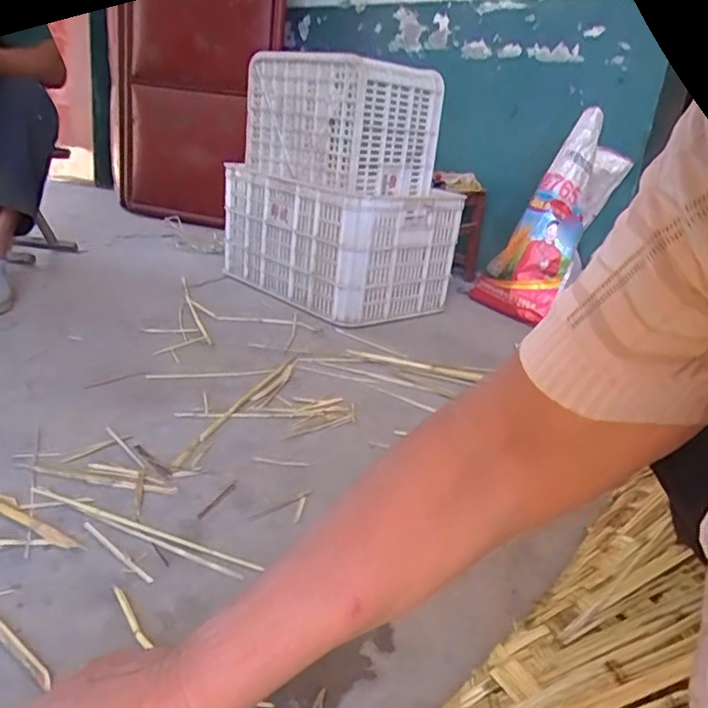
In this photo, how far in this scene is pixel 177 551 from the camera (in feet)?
2.150

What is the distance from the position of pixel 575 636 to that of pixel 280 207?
1186 millimetres

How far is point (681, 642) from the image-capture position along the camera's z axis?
1.391 ft

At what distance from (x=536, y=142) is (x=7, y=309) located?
58.29 inches

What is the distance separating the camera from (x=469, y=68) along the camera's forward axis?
1713mm

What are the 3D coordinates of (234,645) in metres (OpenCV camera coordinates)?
(-0.061, 0.148, 0.308)

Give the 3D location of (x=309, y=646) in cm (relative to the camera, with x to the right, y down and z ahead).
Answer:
(-2.3, 14.8, 30.8)

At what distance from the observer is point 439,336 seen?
1552mm

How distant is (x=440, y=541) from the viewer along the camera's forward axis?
0.318m

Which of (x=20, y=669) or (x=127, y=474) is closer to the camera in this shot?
(x=20, y=669)

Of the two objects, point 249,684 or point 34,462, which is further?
point 34,462

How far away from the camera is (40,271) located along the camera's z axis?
1.447 m

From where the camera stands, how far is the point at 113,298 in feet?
4.629

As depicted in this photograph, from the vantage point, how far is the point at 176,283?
1.575m

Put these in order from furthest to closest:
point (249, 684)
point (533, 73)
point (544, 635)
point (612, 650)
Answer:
point (533, 73), point (544, 635), point (612, 650), point (249, 684)

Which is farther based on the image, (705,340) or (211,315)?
(211,315)

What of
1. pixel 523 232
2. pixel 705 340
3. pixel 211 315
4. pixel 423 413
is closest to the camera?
pixel 705 340

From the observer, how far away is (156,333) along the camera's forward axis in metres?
1.245

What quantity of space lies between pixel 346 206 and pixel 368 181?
128mm

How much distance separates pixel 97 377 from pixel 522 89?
1.400 metres

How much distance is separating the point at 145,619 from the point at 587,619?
0.399m

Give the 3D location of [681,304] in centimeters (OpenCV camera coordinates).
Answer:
(13.0, -2.0, 24.1)

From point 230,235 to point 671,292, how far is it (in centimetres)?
148.9
